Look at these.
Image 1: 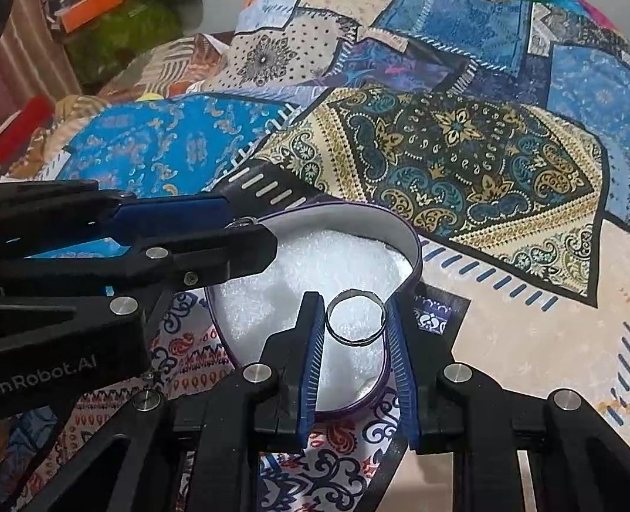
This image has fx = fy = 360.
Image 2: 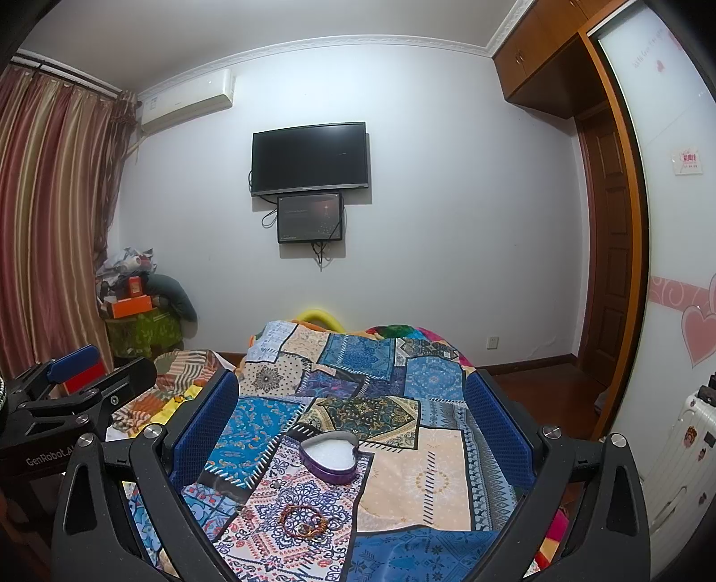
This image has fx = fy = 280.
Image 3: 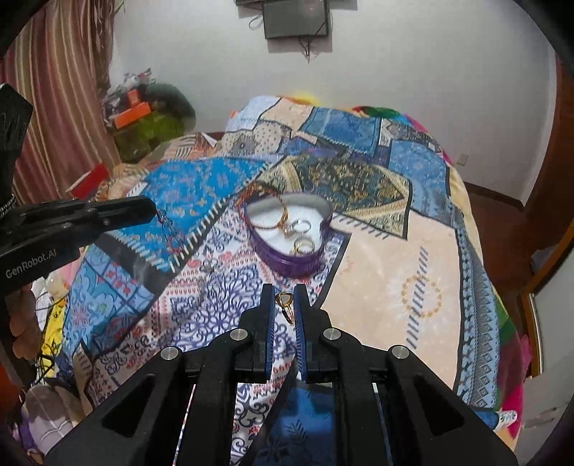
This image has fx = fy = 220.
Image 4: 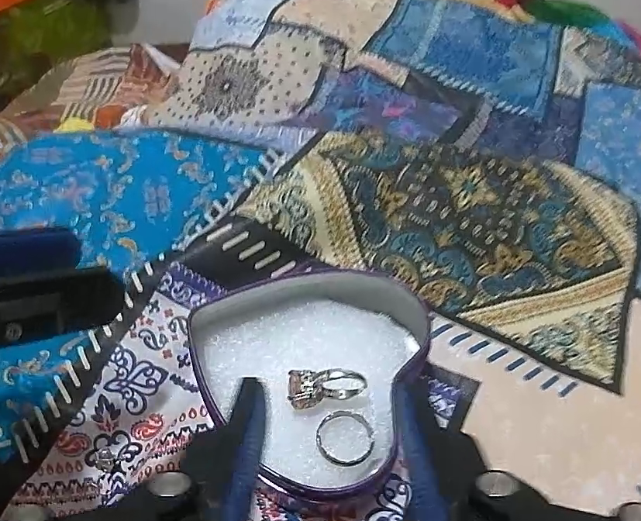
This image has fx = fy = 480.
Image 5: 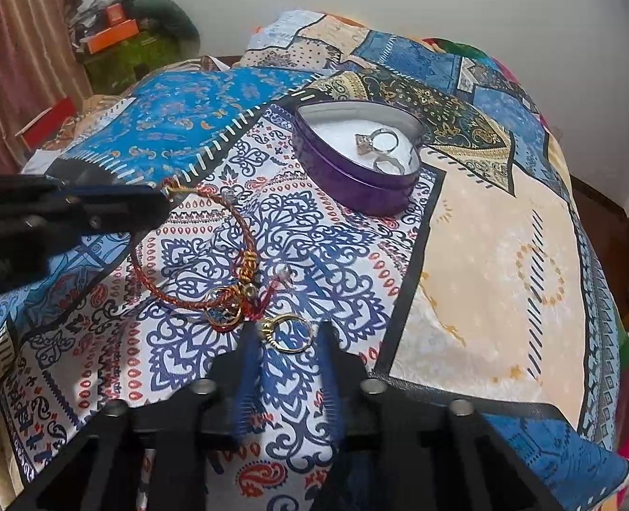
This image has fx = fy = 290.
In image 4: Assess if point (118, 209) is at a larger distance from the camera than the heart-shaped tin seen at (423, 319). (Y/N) Y
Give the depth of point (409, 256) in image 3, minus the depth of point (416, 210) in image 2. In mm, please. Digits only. -1407
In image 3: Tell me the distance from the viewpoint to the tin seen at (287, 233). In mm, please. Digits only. 235
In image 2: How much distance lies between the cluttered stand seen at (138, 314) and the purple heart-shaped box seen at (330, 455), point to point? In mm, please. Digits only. 1603
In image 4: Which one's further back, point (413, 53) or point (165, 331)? point (413, 53)
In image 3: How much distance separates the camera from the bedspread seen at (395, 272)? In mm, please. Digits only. 228
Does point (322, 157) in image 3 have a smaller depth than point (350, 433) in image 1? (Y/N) N
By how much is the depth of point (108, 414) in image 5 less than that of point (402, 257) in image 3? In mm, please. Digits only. 186
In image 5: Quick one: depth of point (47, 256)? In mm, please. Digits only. 55
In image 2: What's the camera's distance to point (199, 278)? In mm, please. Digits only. 1732
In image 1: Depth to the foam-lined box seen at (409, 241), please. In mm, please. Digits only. 159
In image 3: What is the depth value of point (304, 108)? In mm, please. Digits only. 732
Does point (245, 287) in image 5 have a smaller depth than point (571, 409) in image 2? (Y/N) Y
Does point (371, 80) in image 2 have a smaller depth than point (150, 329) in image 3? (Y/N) N
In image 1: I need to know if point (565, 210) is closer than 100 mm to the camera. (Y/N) N
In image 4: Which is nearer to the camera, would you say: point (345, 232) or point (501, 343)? point (501, 343)
